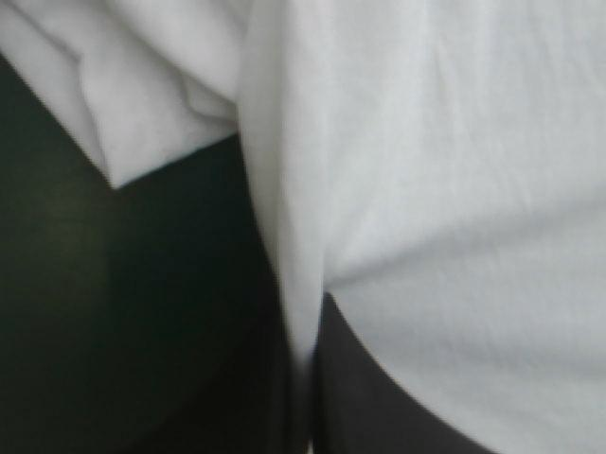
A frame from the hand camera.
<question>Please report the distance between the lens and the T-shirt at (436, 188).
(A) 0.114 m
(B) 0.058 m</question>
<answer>A</answer>
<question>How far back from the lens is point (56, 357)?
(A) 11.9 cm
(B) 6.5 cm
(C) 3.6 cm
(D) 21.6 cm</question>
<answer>A</answer>
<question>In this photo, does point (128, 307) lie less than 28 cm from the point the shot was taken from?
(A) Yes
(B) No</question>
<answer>A</answer>
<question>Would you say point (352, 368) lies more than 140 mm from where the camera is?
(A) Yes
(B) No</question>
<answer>B</answer>
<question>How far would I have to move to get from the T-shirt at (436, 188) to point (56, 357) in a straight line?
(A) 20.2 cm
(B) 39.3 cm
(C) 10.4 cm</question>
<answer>C</answer>
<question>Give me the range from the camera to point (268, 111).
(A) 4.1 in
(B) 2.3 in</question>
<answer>A</answer>
